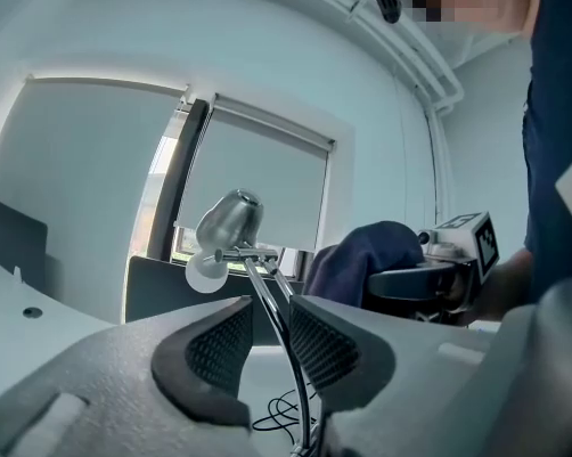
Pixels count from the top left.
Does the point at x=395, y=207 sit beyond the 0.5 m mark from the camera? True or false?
true
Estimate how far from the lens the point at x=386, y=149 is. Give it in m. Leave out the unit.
0.916
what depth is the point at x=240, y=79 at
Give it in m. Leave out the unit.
0.563
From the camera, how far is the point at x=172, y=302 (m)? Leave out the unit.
0.432
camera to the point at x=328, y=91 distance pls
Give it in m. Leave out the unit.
0.733
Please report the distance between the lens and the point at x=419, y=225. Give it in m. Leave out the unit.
1.082
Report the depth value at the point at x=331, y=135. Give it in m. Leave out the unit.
0.882
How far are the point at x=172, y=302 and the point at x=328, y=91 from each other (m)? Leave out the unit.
1.132
